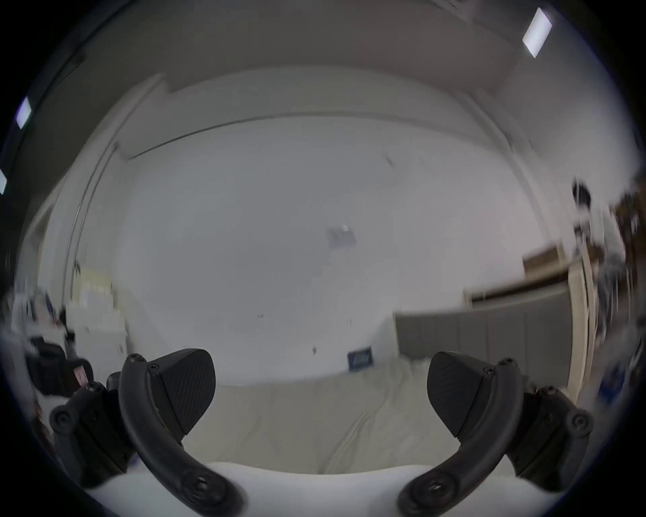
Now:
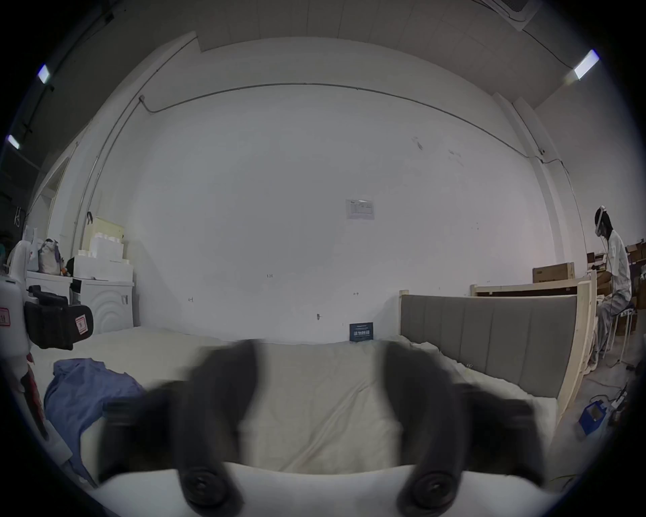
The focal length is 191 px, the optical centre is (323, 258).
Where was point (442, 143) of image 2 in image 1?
[413, 156]
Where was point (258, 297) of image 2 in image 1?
[252, 338]
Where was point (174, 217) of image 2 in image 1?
[159, 264]
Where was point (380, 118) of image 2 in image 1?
[348, 142]
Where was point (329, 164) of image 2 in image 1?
[304, 196]
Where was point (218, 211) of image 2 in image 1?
[201, 256]
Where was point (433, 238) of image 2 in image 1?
[417, 253]
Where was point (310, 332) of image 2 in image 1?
[309, 366]
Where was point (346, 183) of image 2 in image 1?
[324, 213]
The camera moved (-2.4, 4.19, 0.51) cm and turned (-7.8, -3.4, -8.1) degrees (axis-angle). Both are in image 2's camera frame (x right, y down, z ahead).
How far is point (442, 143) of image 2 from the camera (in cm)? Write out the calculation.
Match in image 1: (413, 156)
Lens distortion: too large to triangulate
Estimated depth ≈ 167.7 cm
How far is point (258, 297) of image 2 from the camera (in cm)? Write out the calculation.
Match in image 1: (252, 338)
Lens distortion: too large to triangulate
Estimated depth ≈ 125.8 cm
